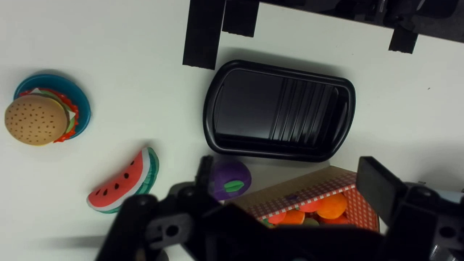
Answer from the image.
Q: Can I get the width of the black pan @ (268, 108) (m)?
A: 0.153 m
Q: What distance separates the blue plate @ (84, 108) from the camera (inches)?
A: 16.0 in
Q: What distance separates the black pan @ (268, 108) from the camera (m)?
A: 0.453 m
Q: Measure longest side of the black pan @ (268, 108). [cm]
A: 25.7 cm
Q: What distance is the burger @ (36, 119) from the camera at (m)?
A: 0.353 m
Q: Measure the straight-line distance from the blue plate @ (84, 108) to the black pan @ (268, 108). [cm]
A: 29.0 cm
